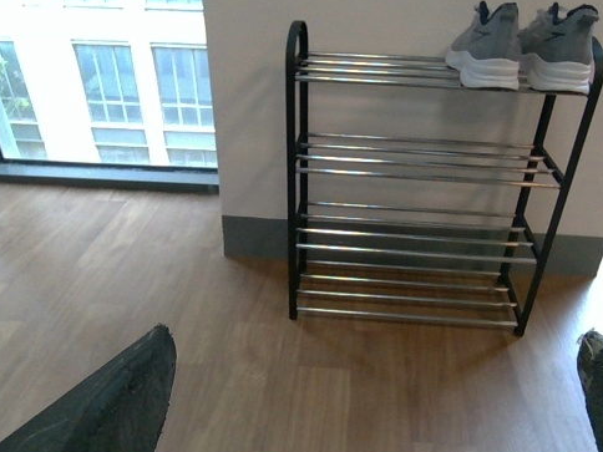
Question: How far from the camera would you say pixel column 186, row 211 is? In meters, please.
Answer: 1.381 m

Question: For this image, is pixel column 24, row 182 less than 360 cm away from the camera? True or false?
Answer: true

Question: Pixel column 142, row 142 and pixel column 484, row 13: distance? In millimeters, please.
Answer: 1228 mm

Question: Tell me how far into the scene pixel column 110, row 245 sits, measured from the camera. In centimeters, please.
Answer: 124.1 cm

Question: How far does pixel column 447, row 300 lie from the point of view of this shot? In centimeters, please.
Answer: 100.7 cm

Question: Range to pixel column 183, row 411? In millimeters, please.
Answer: 829 mm

